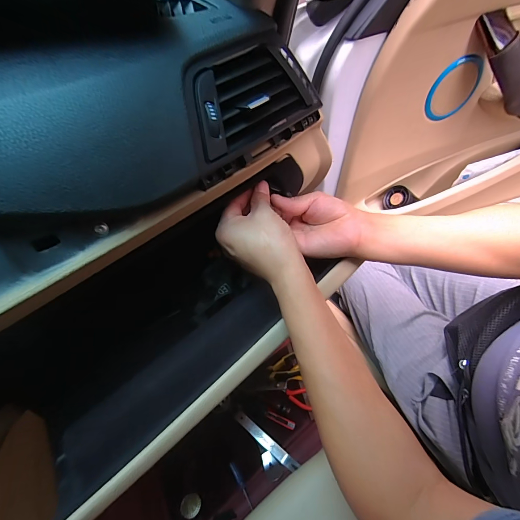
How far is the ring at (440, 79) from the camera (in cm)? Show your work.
Edge pixels: (480, 56), (427, 119)
True size across the view: about 15.9 cm
Size in pixels = sqrt((480 - 427)^2 + (119 - 56)^2) = 82 px
Focal length: about 290 px
Depth = focal length * true size / size in pixels = 290 * 15.9 / 82 = 56.2 cm
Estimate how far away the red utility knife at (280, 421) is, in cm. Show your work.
Edge pixels: (264, 412), (295, 428)
True size across the view: about 7.3 cm
Size in pixels = sqrt((295 - 264)^2 + (428 - 412)^2) = 35 px
Depth = focal length * true size / size in pixels = 290 * 7.3 / 35 = 60.5 cm
